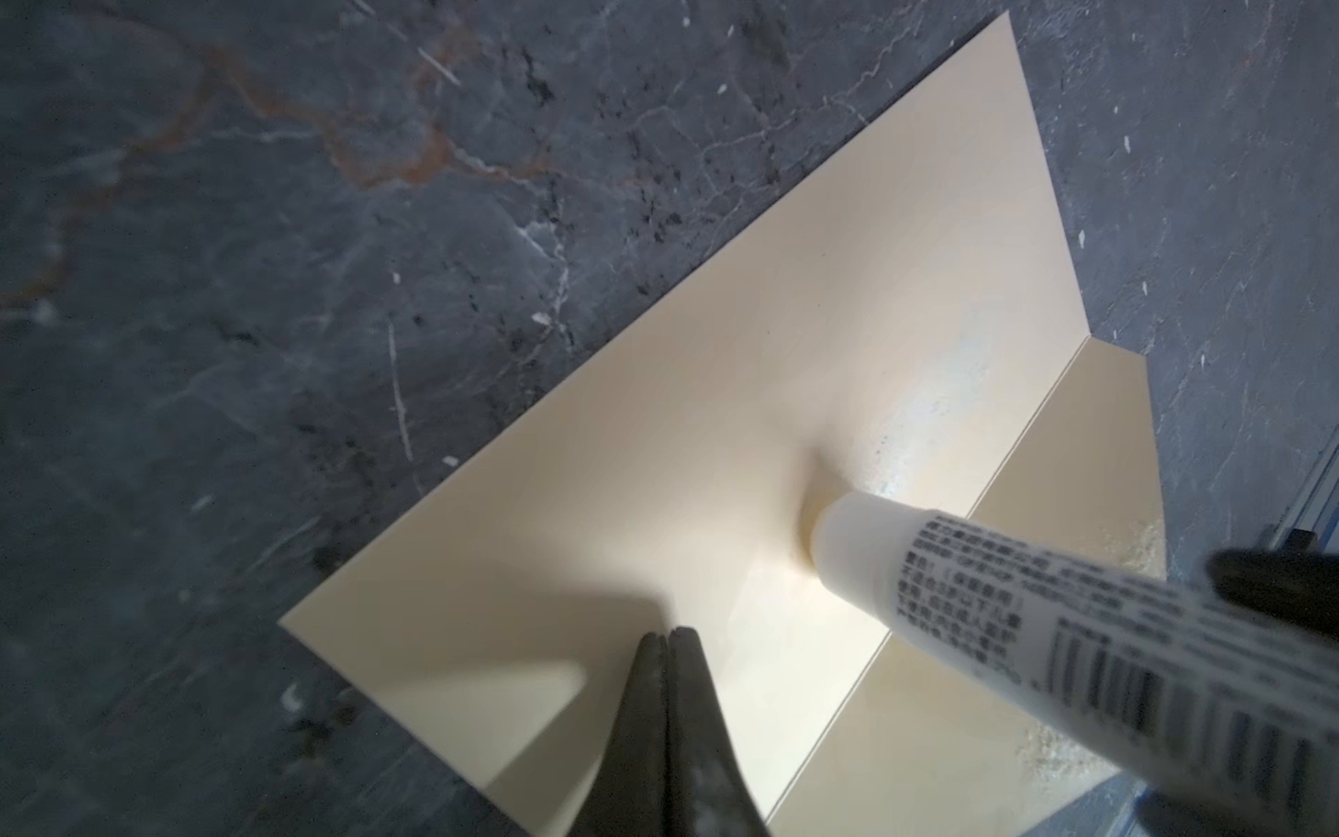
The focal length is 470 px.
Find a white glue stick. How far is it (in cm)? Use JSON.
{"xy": [1183, 684], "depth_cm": 5.6}
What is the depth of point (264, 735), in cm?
6.8
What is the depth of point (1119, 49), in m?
0.178
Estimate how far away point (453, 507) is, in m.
0.078
